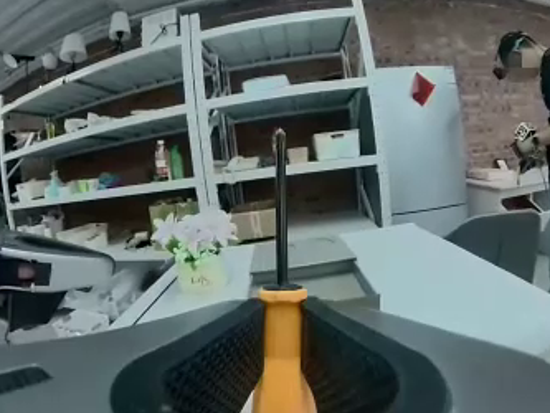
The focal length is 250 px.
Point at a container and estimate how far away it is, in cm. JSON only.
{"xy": [331, 144], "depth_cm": 129.8}
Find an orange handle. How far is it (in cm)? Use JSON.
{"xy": [283, 405], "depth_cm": 9.7}
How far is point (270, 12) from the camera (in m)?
1.85
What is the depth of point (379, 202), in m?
1.34
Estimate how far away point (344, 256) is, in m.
0.53
